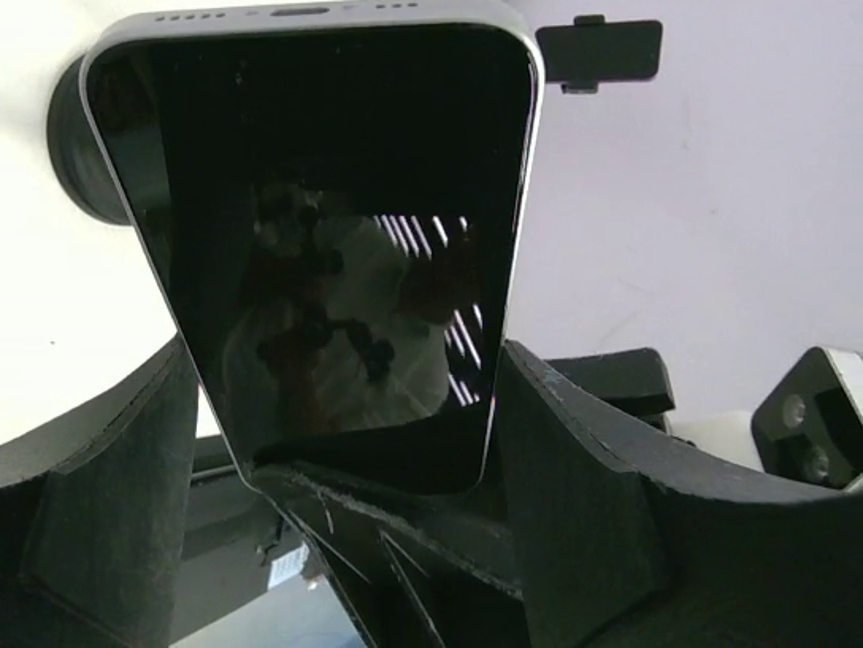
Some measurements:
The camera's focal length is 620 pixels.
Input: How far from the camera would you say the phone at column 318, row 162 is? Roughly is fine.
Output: 4 in.
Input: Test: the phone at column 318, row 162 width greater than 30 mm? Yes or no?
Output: Yes.
